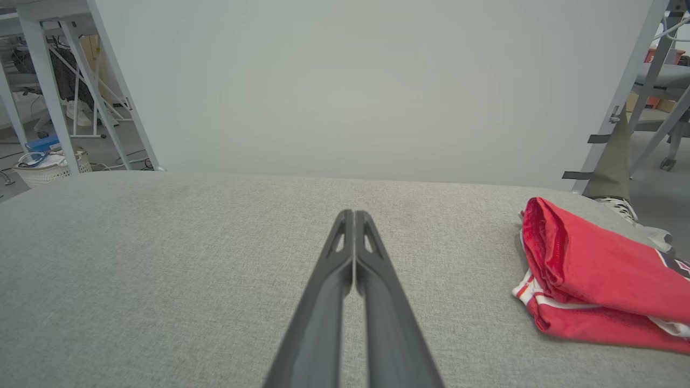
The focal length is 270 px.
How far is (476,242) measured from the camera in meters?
0.307

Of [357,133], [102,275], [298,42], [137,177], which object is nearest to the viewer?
[102,275]

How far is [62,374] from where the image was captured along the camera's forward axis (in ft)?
0.634

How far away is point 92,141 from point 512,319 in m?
2.801

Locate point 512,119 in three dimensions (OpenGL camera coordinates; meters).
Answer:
(0.378, 0.166, -0.582)

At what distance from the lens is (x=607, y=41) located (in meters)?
0.476

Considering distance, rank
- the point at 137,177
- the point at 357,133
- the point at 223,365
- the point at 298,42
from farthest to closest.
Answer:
the point at 357,133 > the point at 298,42 > the point at 137,177 > the point at 223,365

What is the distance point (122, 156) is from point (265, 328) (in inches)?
64.11

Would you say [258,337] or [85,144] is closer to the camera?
[258,337]

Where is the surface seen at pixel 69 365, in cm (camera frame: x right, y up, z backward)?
(-22.1, -13.9, -19.9)

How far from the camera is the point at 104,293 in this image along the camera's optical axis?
256 millimetres

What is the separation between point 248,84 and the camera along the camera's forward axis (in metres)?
0.641

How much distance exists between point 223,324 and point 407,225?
22.6cm

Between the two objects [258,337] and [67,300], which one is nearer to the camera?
[258,337]

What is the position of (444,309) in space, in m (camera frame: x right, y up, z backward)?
(0.090, -0.102, -0.233)

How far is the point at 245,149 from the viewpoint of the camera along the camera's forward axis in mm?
741

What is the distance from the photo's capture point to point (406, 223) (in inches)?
13.40

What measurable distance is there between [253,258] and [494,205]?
335mm

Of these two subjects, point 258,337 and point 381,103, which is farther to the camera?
point 381,103

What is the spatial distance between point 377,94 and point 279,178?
302 mm

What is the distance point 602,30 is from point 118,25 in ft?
3.477

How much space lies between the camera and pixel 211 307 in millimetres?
239

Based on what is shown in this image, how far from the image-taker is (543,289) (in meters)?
0.231
